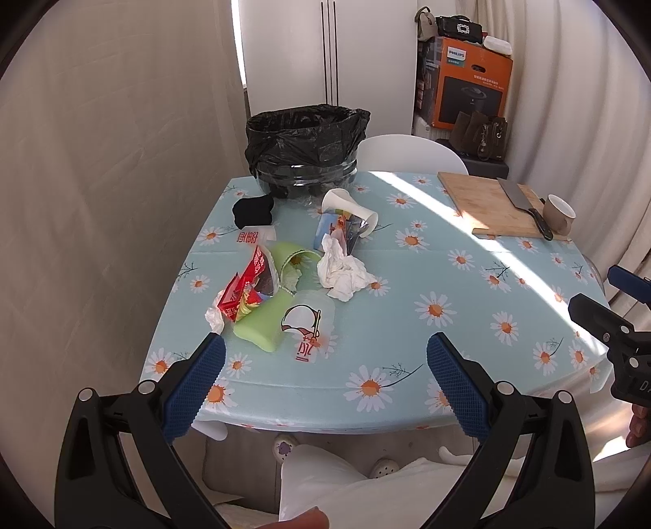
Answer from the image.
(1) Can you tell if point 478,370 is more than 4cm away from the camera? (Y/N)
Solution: Y.
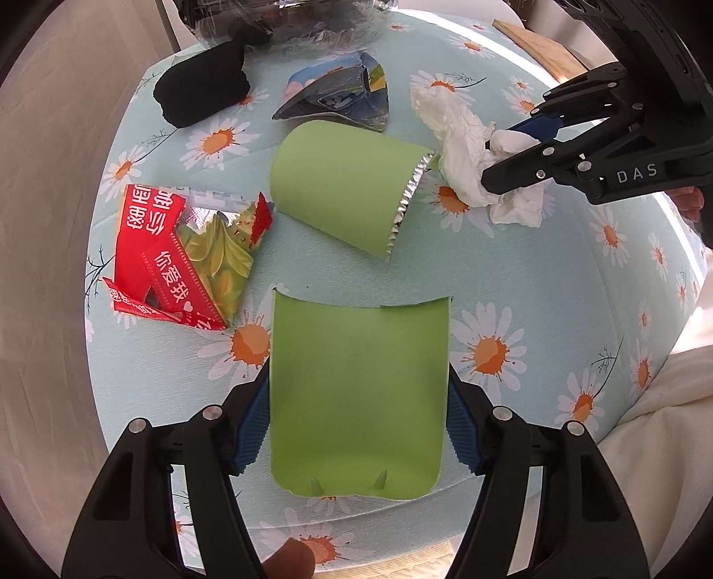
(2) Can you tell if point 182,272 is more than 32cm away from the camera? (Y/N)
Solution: N.
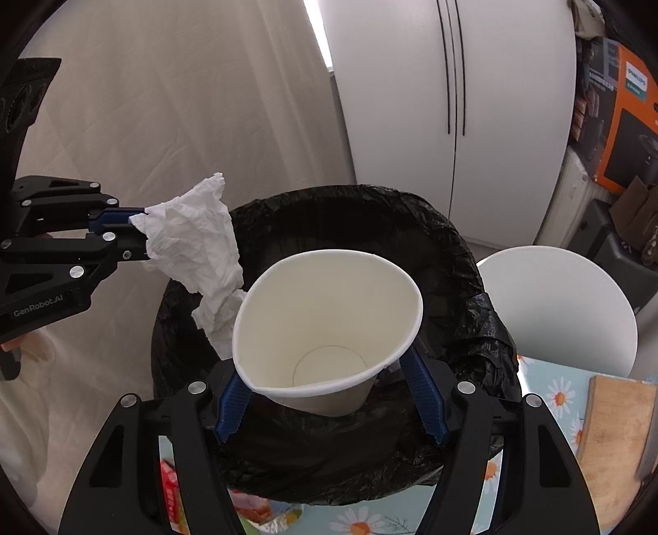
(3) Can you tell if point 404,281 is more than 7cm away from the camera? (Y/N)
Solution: Y.
